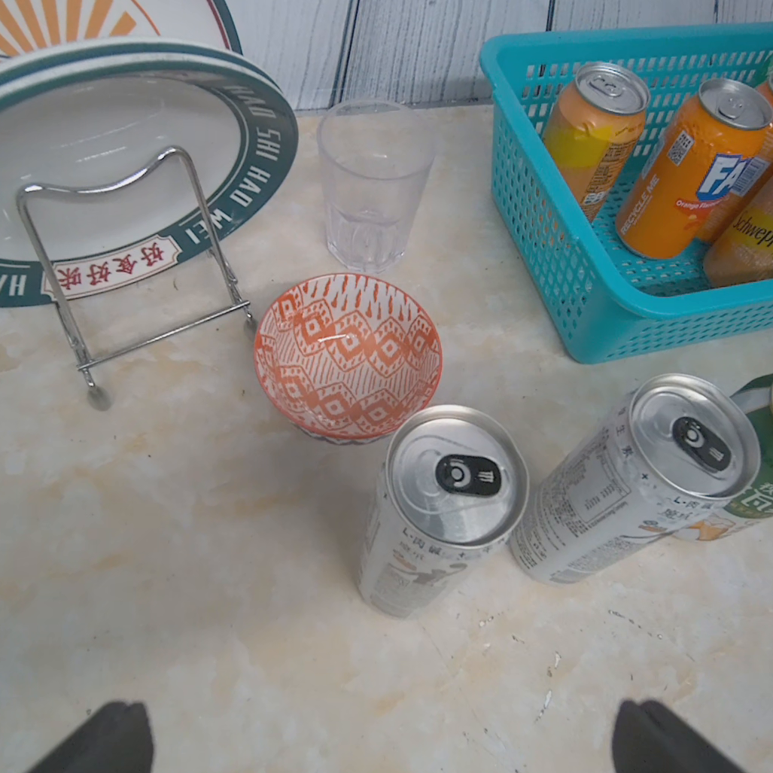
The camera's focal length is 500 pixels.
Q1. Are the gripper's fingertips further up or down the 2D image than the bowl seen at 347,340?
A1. down

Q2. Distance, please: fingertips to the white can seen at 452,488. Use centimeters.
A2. 9.8

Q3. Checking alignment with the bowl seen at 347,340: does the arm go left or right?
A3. left

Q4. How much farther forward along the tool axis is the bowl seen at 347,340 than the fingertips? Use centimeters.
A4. 28.1

